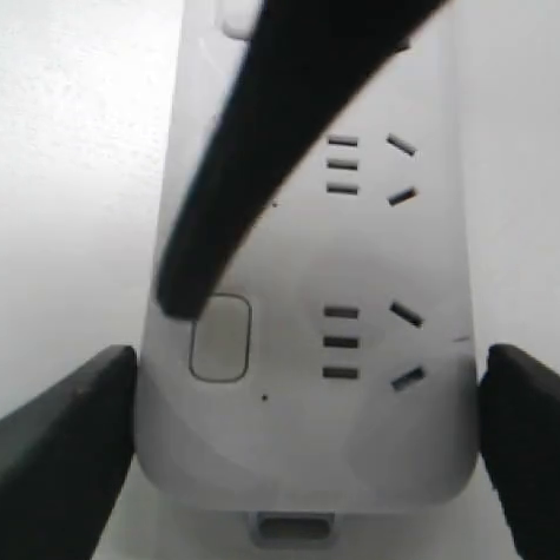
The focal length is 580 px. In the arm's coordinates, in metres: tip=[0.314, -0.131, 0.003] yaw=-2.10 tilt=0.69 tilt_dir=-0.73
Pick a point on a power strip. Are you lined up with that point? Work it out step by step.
Power strip: pixel (310, 425)
Going straight down, the gripper lands at: (315, 411)
Offset right in the image ≈ -0.002 m
Offset up in the image ≈ -0.004 m
Image right, in the arm's axes = (cos(yaw), sin(yaw)) = (cos(-2.10), sin(-2.10)) = (-0.505, -0.863)
Image up, in the arm's axes = (-sin(yaw), cos(yaw)) = (0.863, -0.505)
Move = offset right · image right + offset up · image up = -0.002 · (-0.505, -0.863) + (-0.004) · (0.863, -0.505) = (-0.002, 0.004) m
New position = tip + move = (0.314, -0.131) + (-0.002, 0.004) = (0.312, -0.127) m
Distance to move = √((-0.002)² + 0.004²) = 0.004 m
Lined up (within 0.02 m)? 0.004 < 0.02, so yes
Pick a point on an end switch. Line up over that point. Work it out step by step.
End switch: pixel (218, 340)
Going straight down, the gripper lands at: (315, 411)
Offset right in the image ≈ -0.021 m
Offset up in the image ≈ 0.012 m
Image right, in the arm's axes = (cos(yaw), sin(yaw)) = (cos(-2.10), sin(-2.10)) = (-0.505, -0.863)
Image up, in the arm's axes = (-sin(yaw), cos(yaw)) = (0.863, -0.505)
Move = offset right · image right + offset up · image up = -0.021 · (-0.505, -0.863) + 0.012 · (0.863, -0.505) = (0.021, 0.012) m
New position = tip + move = (0.314, -0.131) + (0.021, 0.012) = (0.335, -0.119) m
Distance to move = √(0.021² + 0.012²) = 0.024 m
Already lined up (within 0.02 m)? 0.024 ≥ 0.02, so no
